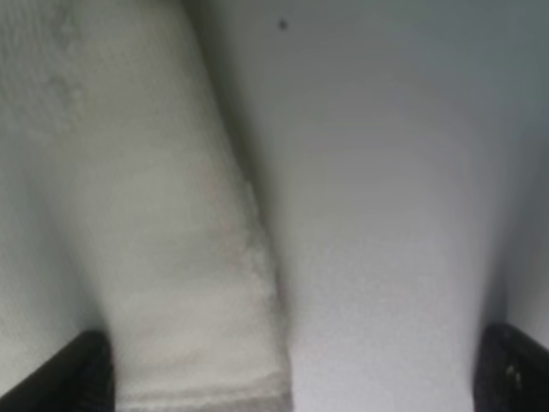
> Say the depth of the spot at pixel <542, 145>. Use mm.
I'd estimate 102 mm.
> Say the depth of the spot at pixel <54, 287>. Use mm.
I'd estimate 115 mm.
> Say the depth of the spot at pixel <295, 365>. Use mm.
I'd estimate 117 mm.
